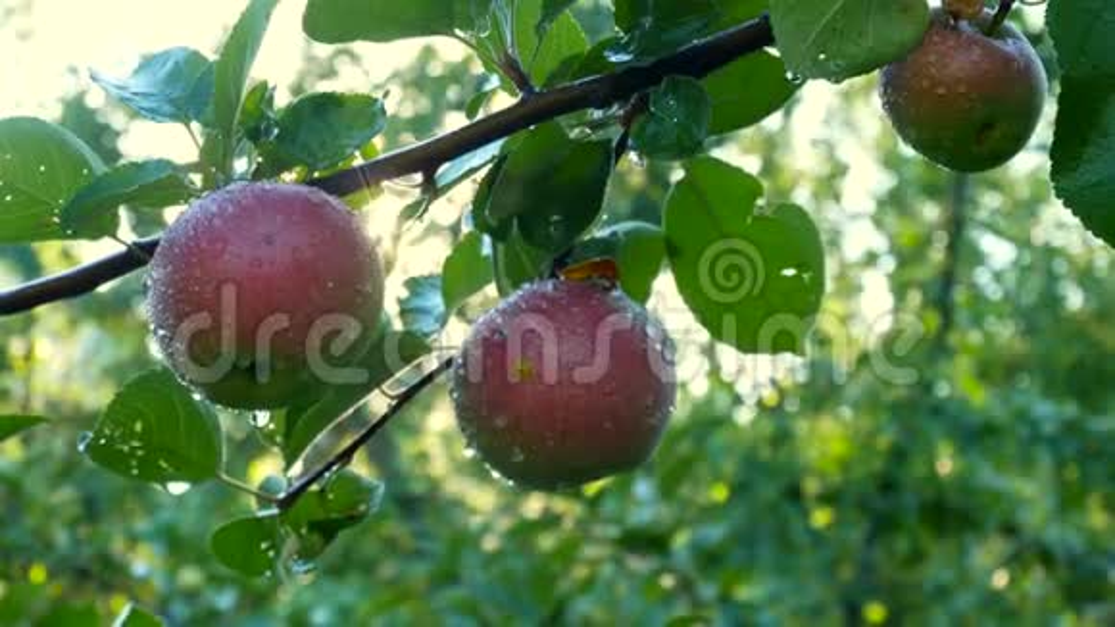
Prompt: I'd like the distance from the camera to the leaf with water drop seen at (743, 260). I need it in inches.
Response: 28.0 inches.

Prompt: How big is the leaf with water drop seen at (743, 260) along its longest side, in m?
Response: 0.073 meters.

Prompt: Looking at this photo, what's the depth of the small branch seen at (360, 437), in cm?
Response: 67.0 centimeters.

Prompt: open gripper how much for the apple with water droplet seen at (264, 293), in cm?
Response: 6.5 centimeters.

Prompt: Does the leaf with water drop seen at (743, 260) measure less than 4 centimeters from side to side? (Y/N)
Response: N.

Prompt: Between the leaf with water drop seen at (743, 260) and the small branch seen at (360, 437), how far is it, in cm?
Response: 14.5 centimeters.

